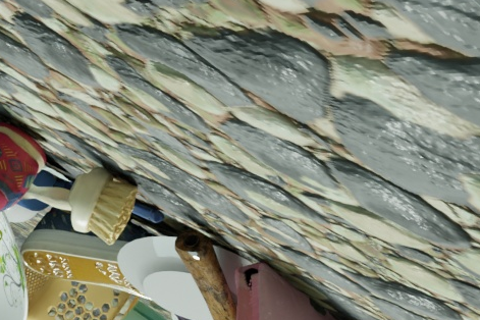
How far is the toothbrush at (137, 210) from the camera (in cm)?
94.2
